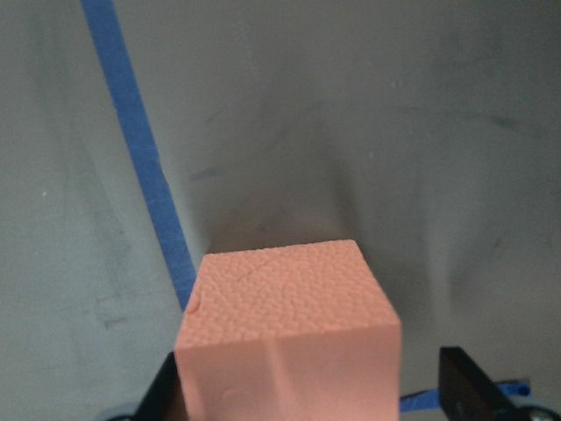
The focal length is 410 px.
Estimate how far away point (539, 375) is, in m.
0.185
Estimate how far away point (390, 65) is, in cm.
14.3
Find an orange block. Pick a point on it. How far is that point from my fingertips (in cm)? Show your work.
Where the fingertips would meet: pixel (312, 358), depth ≈ 16.0 cm
Orange block: pixel (289, 337), depth ≈ 10.4 cm
Ahead = object depth - fingertip depth = 10.4 - 16.0 = -5.6 cm
Right of the fingertips ≈ -1.0 cm
Down from the fingertips ≈ -2.6 cm
Straight-line distance = sqrt(ahead^2 + right^2 + down^2) = sqrt((-5.6)^2 + (-1.0)^2 + (-2.6)^2) = 6.3 cm
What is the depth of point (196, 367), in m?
0.102
